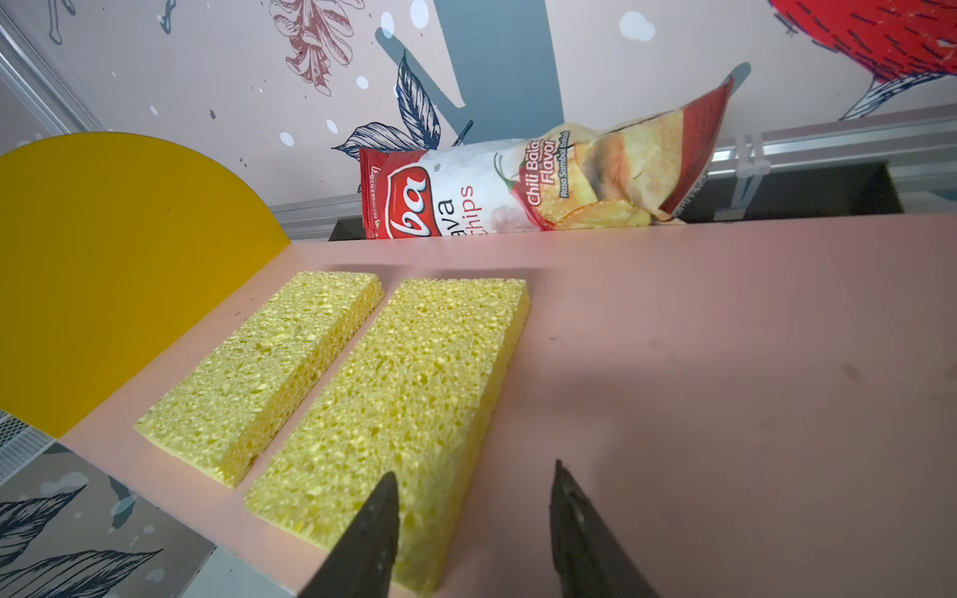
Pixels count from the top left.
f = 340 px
<question>Would a rule saying the gripper must be to the left of the yellow sponge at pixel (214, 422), in the camera's view, be satisfied?</question>
<answer>No</answer>
<question>If a tool sits on the left side of the yellow sponge in the camera's view and pushes it sideways, will the yellow sponge move away from the gripper?</question>
<answer>No</answer>
